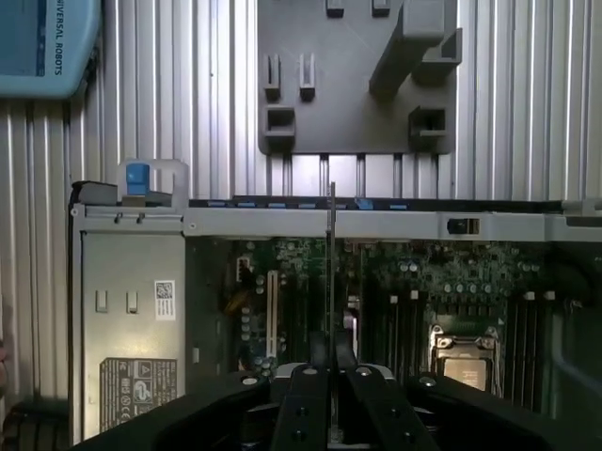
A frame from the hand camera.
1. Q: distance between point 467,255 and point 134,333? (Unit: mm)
~314 millimeters
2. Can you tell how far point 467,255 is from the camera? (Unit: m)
~0.376 meters
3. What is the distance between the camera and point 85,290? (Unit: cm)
~23.3 centimeters
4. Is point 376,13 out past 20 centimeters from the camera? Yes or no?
Yes
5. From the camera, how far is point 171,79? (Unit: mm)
~392 millimeters
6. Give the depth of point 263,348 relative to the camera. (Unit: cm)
~37.9 centimeters
